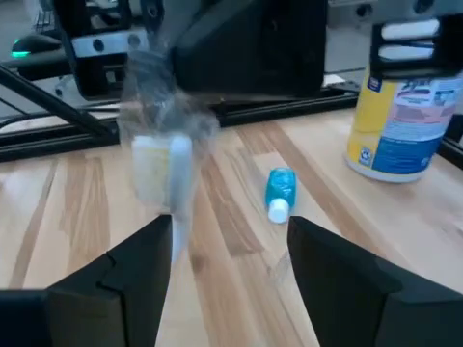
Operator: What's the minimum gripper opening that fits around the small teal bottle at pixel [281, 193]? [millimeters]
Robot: 37 millimeters
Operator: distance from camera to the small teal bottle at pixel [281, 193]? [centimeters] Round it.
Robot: 39 centimeters
